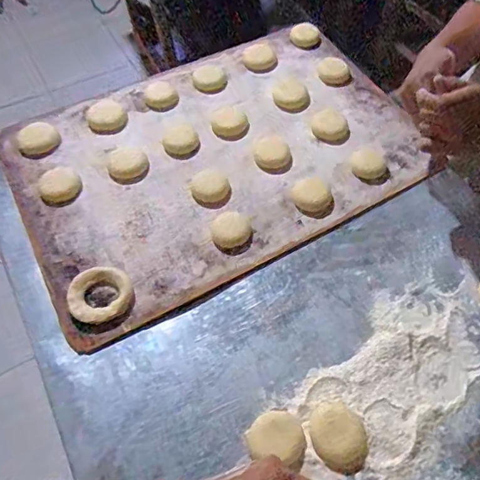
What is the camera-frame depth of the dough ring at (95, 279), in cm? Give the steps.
Edge pixels: (66, 295), (134, 295)
True size across the view ≈ 8.4 cm
Apparent size = 134 - 66 = 68 px
Focal length ≈ 460 px
Depth = focal length · true size / apparent size = 460 · 8.4 / 68 = 56.8 cm
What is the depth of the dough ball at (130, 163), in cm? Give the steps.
Edge pixels: (106, 165), (149, 165)
True size across the view ≈ 6.3 cm
Apparent size = 149 - 106 = 43 px
Depth = focal length · true size / apparent size = 460 · 6.3 / 43 = 67.4 cm
